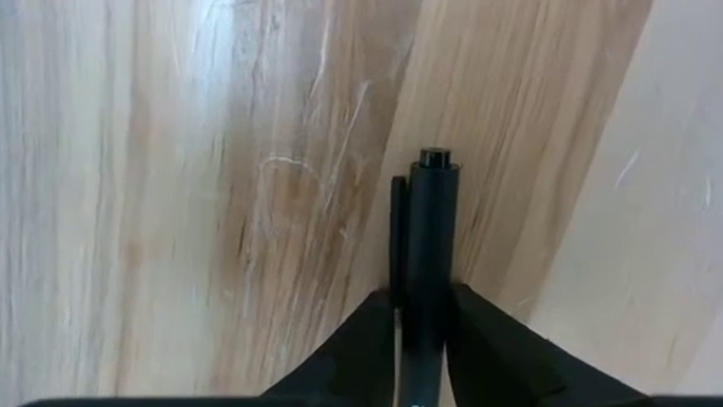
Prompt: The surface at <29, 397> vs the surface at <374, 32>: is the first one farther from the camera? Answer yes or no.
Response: Yes.

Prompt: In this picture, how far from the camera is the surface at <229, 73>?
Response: 9.3 centimetres.

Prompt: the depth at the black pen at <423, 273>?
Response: 9.5 centimetres.

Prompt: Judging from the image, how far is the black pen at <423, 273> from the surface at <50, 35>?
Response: 8.6 centimetres.

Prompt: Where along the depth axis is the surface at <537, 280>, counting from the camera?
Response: 10.3 centimetres.

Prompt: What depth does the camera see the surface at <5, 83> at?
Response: 9.4 centimetres.

